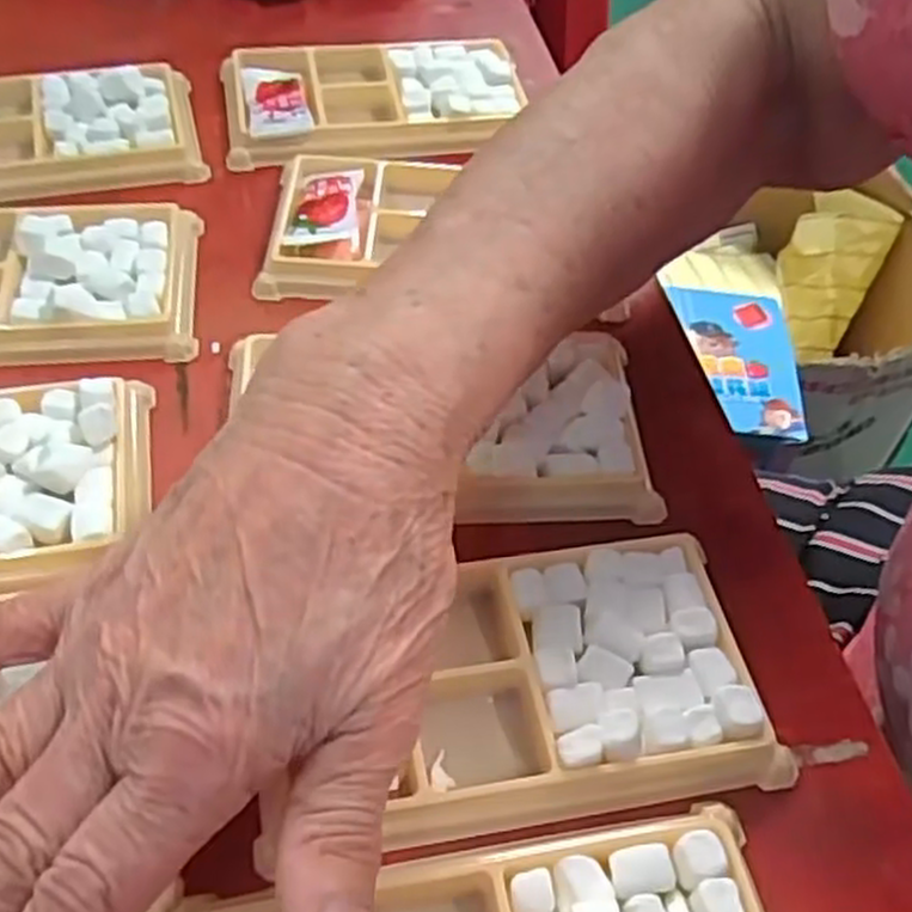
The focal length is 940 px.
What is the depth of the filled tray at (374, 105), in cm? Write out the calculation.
Opposite edges: (225, 113), (525, 92)
Physical span: about 13.5 cm
Span in pixels = sqrt((525 - 225)^2 + (113 - 92)^2) = 301 px
Depth = focal length * physical span / span in pixels = 940 * 13.5 / 301 = 42.2 cm
